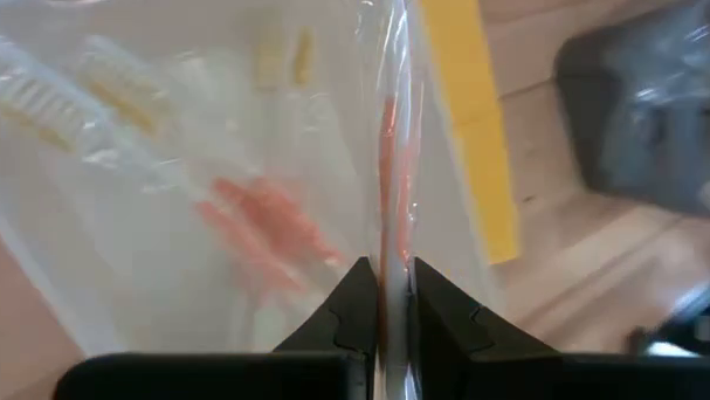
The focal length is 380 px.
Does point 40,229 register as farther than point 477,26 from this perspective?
No

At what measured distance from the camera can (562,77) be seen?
10.72 inches

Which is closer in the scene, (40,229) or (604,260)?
(40,229)

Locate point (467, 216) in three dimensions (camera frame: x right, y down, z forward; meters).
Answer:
(0.073, 0.011, 0.246)

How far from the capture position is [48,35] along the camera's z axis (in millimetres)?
150

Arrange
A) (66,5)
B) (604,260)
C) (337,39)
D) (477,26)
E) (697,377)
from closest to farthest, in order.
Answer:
(697,377)
(66,5)
(337,39)
(477,26)
(604,260)

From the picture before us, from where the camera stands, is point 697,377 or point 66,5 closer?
point 697,377

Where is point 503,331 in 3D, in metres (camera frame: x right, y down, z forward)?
(0.025, 0.022, 0.064)

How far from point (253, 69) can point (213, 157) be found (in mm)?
46

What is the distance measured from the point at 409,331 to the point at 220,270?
0.420ft

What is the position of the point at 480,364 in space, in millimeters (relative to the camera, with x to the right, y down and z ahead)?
(18, 23, 53)

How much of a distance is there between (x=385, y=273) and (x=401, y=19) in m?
0.17

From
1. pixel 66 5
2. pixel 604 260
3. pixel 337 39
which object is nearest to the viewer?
pixel 66 5

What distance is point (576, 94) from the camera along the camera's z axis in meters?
0.27

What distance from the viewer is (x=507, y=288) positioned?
10.93 inches

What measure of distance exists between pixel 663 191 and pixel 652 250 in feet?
0.49

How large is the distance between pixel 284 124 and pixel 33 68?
3.97 inches

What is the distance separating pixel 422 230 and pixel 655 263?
0.29 meters

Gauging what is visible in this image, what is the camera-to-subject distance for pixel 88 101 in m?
0.16

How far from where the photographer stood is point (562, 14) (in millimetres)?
264

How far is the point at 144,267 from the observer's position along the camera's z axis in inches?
6.79

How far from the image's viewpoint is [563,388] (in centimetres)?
3.5

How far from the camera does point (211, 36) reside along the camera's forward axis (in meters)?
0.17
